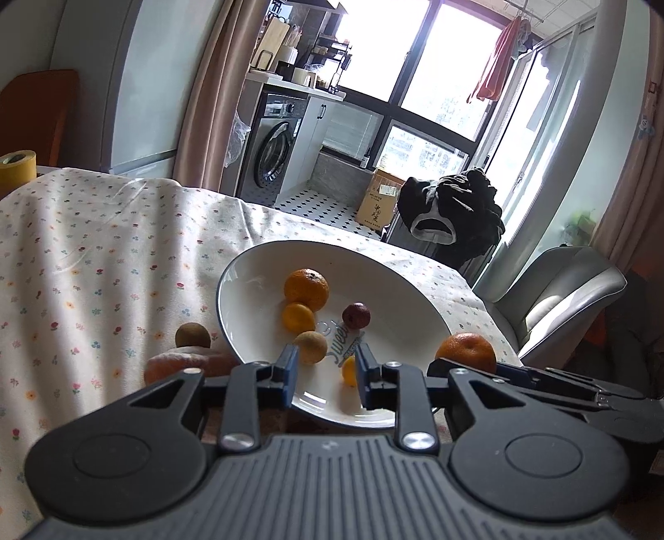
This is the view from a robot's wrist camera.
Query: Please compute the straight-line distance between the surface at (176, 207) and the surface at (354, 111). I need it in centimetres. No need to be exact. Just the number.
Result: 260
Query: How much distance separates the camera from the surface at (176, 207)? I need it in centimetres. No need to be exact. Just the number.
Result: 33
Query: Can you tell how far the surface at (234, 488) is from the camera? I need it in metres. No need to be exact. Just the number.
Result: 0.04
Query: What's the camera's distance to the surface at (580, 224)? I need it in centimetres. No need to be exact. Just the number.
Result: 95
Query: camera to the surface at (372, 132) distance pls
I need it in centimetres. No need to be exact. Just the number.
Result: 255
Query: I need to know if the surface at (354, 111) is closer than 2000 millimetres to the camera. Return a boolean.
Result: False
